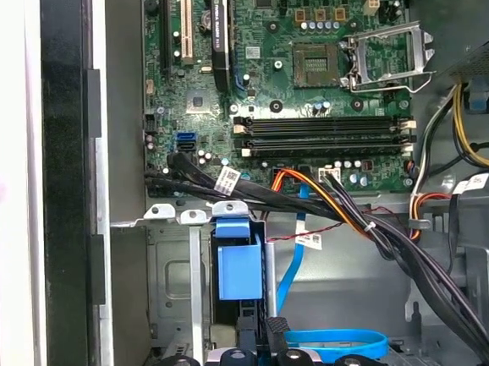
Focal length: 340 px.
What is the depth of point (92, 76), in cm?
15.4
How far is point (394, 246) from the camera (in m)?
0.250
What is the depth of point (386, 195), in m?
0.316
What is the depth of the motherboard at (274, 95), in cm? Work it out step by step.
Actual size ~ 24.4 cm
Edges: (145, 95), (409, 95)
Apparent size = 409 - 145 = 264 px
Distance from the camera = focal length * actual size / apparent size = 340 * 24.4 / 264 = 31.4 cm
